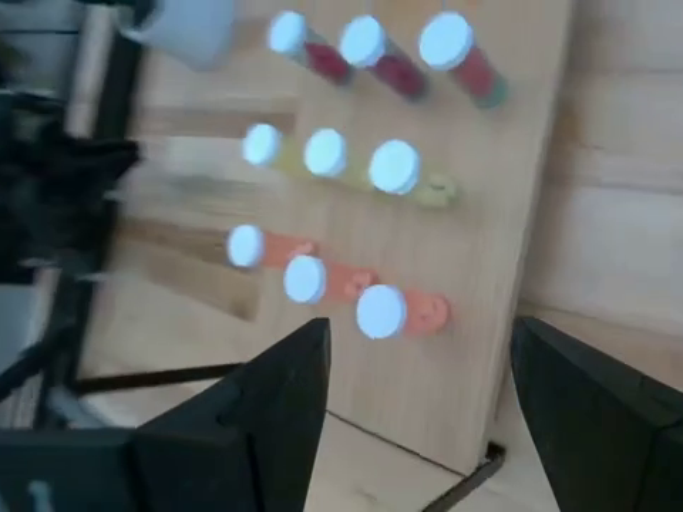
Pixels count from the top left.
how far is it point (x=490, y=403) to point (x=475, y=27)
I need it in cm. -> roughly 22.7 cm
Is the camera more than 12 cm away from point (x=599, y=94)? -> Yes.
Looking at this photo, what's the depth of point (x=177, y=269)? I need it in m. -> Approximately 0.541 m.
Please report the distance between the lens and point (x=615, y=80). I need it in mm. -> That's 268 mm.
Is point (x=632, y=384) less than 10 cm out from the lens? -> Yes.
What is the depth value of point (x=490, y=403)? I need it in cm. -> The camera is 25.0 cm from point (x=490, y=403).
